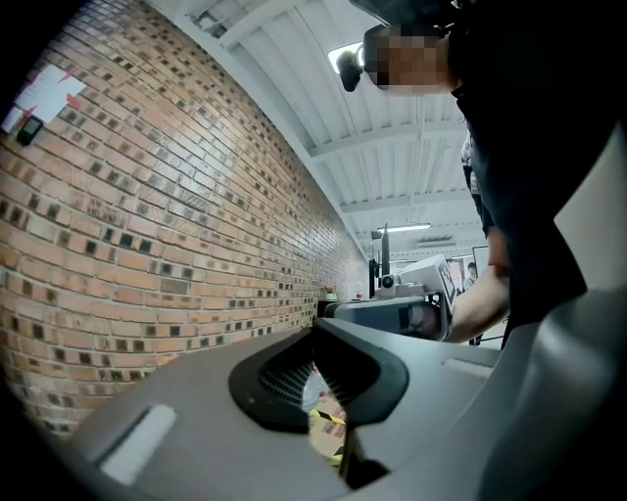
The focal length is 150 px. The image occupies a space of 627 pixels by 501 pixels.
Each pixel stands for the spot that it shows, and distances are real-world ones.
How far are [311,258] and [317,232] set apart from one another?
0.372 m

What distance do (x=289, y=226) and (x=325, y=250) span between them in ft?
2.690

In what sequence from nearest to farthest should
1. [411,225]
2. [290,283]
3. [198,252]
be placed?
[198,252] < [290,283] < [411,225]

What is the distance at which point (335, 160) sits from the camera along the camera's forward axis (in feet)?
6.447

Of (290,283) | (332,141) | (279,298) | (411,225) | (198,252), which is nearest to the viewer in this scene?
(198,252)

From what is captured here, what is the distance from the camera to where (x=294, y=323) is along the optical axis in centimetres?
118.2

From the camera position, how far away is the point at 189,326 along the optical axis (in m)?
0.477

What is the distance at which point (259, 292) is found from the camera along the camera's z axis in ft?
2.873

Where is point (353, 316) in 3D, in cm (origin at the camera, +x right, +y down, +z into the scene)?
(3.4, 6.0, 12.1)

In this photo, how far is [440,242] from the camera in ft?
12.796

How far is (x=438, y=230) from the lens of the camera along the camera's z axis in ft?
11.707

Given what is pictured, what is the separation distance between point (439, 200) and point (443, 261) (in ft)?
10.909

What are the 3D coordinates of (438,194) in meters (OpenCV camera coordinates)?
(2.500, -1.099, 2.360)

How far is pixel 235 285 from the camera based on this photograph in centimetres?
72.6

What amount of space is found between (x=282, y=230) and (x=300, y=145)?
1036 mm

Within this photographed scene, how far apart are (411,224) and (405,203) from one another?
73.8cm

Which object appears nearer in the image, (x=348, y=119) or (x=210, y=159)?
(x=210, y=159)

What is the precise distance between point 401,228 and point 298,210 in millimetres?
2778

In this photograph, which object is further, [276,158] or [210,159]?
[276,158]

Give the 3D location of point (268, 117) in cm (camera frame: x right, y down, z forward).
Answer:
(-38.5, -112.4, 99.3)

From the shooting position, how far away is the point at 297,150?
137.7 centimetres

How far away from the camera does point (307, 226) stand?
1515mm
